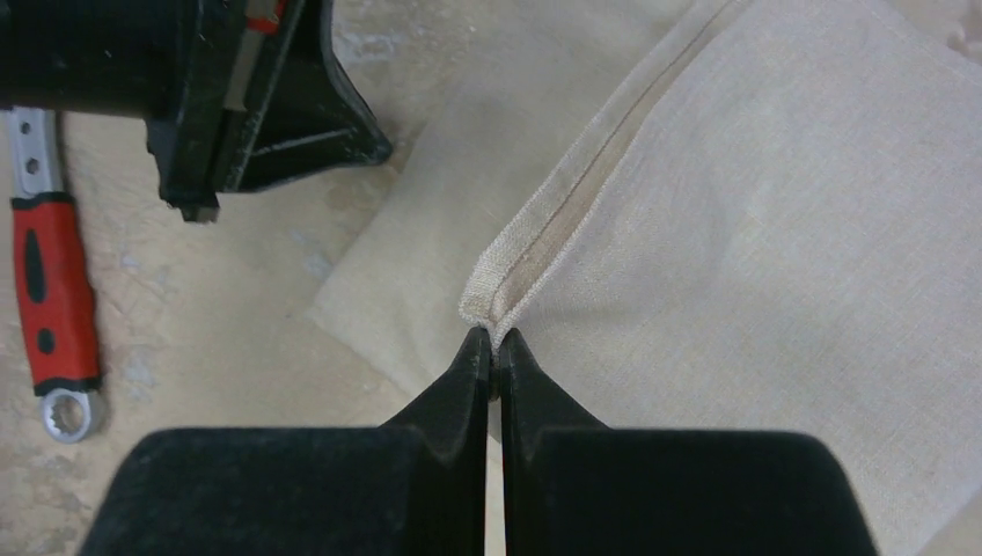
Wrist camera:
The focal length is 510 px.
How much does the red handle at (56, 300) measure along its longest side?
4 inches.

